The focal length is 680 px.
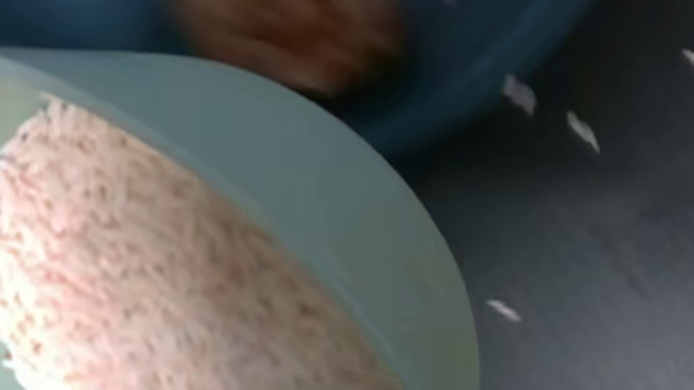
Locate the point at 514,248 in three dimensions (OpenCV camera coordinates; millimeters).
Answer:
(53, 17, 208)

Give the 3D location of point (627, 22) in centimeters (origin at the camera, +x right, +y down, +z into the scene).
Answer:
(8.5, -5.3, 19.6)

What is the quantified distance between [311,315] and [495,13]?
13.3 cm

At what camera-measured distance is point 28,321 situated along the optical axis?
0.125 m

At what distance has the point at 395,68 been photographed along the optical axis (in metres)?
0.211

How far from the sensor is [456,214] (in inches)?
8.41

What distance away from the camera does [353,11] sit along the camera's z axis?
0.201m

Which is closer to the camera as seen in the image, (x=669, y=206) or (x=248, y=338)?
(x=248, y=338)

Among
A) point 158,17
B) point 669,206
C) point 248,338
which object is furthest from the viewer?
point 158,17

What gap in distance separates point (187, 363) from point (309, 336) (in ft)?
0.074

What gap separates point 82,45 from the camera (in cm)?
22.3

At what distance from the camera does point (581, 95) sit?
0.659 feet

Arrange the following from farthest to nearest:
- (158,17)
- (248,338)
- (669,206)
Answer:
(158,17) → (669,206) → (248,338)

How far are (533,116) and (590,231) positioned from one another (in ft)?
0.131

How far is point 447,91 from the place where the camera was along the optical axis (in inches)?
8.38

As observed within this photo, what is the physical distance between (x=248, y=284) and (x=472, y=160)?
0.117m

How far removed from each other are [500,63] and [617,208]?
0.058m

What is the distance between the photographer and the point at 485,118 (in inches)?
8.27

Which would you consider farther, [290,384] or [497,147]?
[497,147]

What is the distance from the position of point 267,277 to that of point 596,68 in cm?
13.6

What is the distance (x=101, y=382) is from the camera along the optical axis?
12.6 centimetres

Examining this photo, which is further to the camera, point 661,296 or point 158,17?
point 158,17

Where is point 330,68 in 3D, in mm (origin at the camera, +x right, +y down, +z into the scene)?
(-4, -37, 205)
